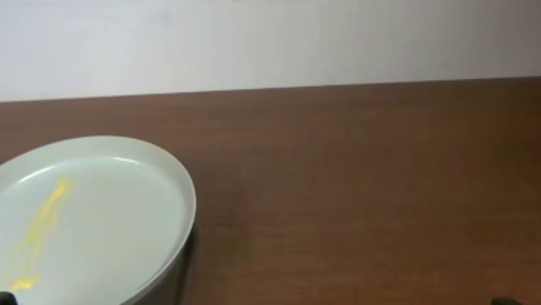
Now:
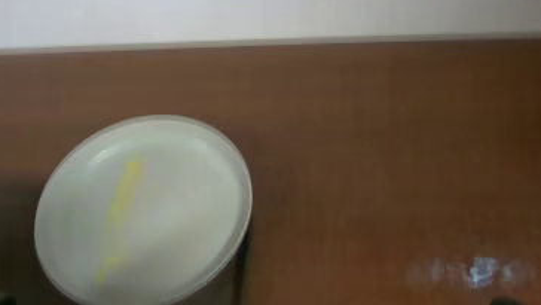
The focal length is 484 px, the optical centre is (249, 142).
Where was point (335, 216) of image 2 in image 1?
[293, 233]
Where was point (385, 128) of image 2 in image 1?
[343, 154]
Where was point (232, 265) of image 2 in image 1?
[173, 282]
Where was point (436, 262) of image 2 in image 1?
[410, 272]
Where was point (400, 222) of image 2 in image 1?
[366, 235]
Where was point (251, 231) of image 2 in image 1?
[197, 250]
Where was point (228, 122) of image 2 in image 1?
[174, 154]
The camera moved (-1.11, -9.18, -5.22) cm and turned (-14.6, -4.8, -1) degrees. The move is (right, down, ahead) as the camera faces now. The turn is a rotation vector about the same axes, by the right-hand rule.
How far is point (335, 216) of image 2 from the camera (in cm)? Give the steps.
In image 1: (293, 233)
Lens distortion: small
Corrected for the turn = (293, 233) rotated by (14.6, 4.8, 1) degrees = (333, 110)
Shift in y = 110 - 216 = -106 px
Pixels from centre = 110 - 142 = -32 px
Depth = (focal length * move down - pixels from centre * move ahead) / shift = (484 * (-9.18) - (-32) * (-5.22)) / (-106) = (-4443.12 - 167.04) / (-106) = -4610.16 / (-106) = 43.5 cm
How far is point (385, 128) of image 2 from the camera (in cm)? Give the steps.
In image 1: (343, 154)
Lens distortion: small
Corrected for the turn = (343, 154) rotated by (14.6, 4.8, 1) degrees = (390, 30)
Shift in y = 30 - 128 = -98 px
Pixels from centre = 30 - 142 = -112 px
Depth = (focal length * move down - pixels from centre * move ahead) / shift = (484 * (-9.18) - (-112) * (-5.22)) / (-98) = (-4443.12 - 584.64) / (-98) = -5027.76 / (-98) = 51.3 cm
